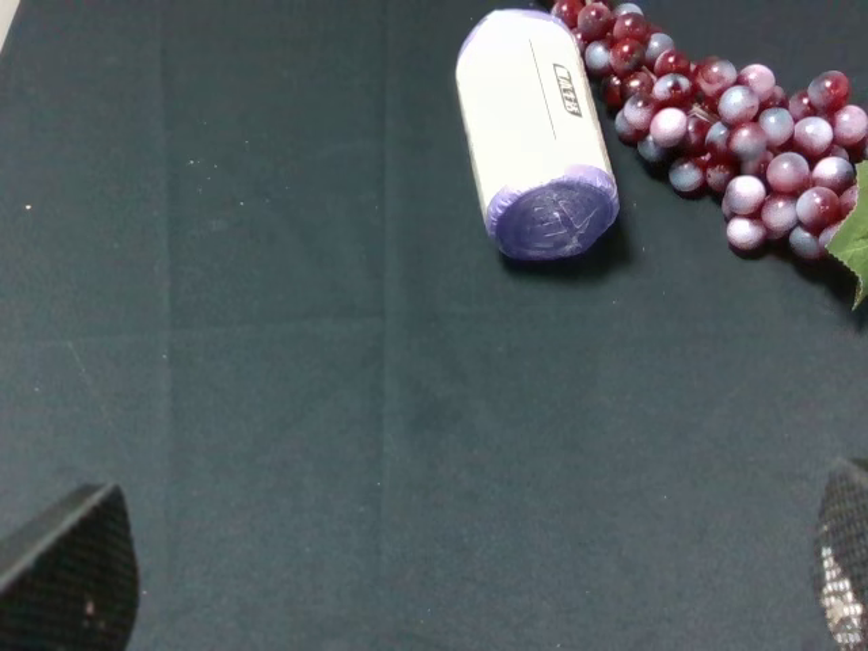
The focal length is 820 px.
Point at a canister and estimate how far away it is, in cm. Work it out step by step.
Position in the image: (532, 129)
Edge pixels: (468, 147), (598, 120)
Apparent span = √((598 − 468)² + (147 − 120)²) = 133 px
Real span ≈ 6.4 cm
Distance = focal length × real span / apparent span = 820 × 6.4 / 133 = 39.5 cm
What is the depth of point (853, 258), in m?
0.372
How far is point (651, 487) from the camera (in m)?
0.360
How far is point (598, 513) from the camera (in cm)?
35.4
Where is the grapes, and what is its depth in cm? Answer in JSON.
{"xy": [733, 129], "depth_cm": 40.3}
